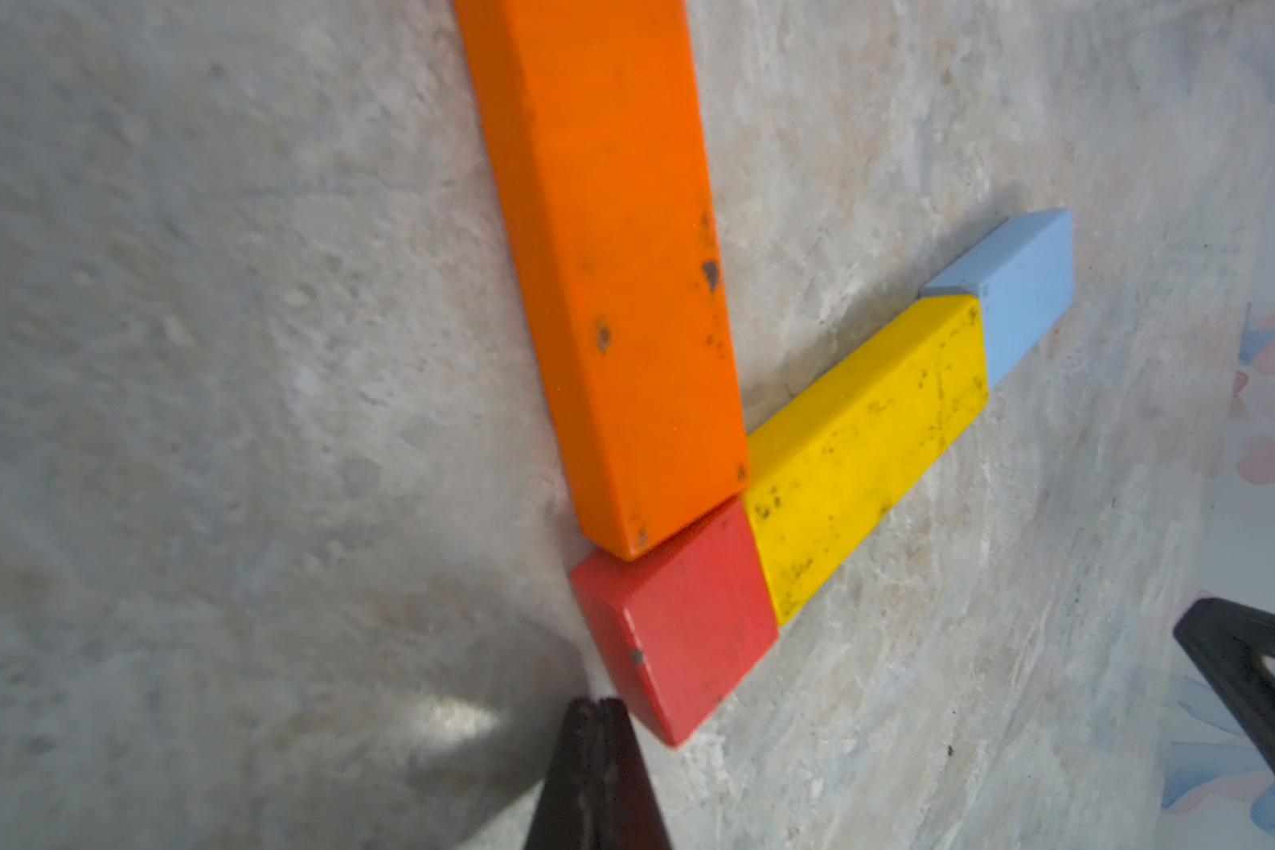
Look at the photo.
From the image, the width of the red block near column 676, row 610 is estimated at 3.2 centimeters.
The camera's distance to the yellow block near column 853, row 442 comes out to 11.0 centimeters.
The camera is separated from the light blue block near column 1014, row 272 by 14.3 centimeters.
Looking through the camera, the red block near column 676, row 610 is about 8.7 centimeters away.
